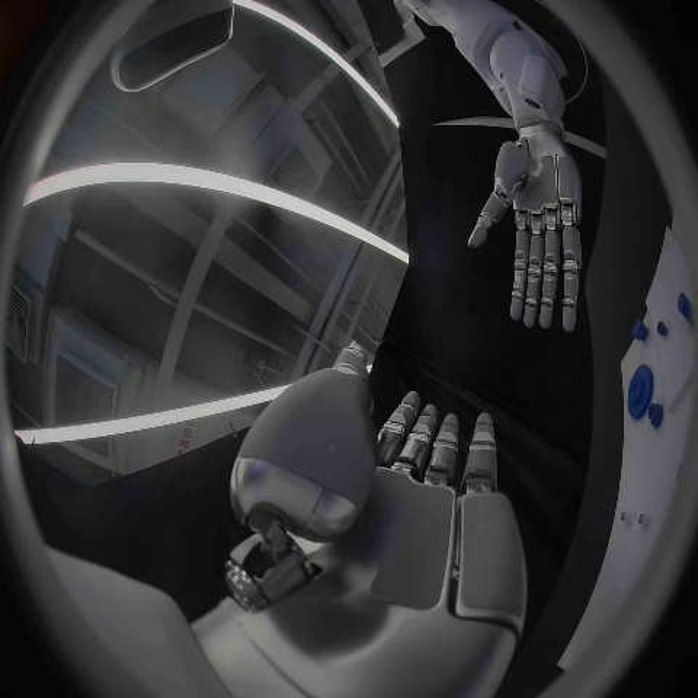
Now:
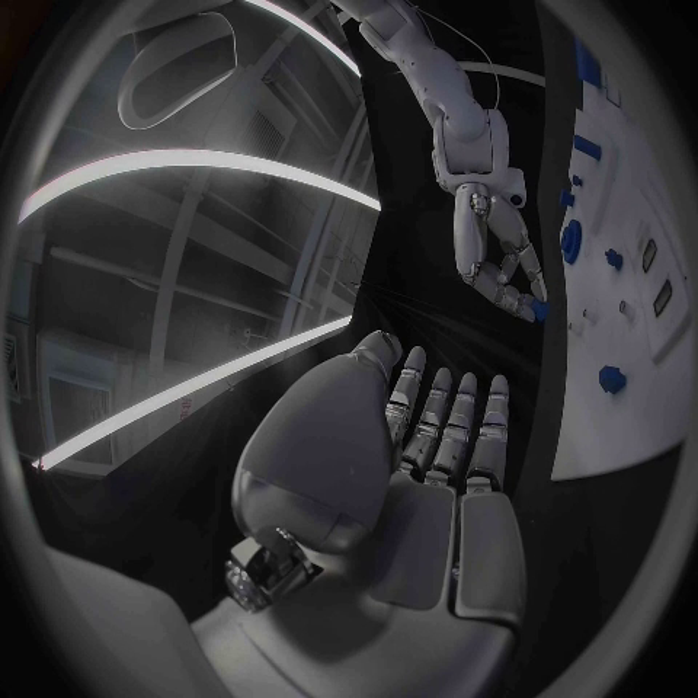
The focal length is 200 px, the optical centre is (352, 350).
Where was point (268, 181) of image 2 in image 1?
[298, 218]
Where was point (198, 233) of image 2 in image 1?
[223, 257]
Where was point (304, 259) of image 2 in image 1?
[327, 301]
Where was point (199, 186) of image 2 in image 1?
[230, 211]
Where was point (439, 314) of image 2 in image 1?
[460, 386]
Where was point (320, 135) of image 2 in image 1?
[353, 179]
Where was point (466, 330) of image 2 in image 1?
[486, 407]
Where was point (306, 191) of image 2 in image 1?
[334, 232]
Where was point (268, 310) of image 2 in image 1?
[285, 345]
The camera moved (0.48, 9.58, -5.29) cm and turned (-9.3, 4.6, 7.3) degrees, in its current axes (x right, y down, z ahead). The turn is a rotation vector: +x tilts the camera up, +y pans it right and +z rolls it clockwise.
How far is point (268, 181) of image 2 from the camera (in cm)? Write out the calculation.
Same point in image 1: (298, 218)
Lens distortion: too large to triangulate
Depth ≈ 190.9 cm
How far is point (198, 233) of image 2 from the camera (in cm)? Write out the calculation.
Same point in image 1: (223, 257)
Lens distortion: too large to triangulate
Depth ≈ 142.8 cm
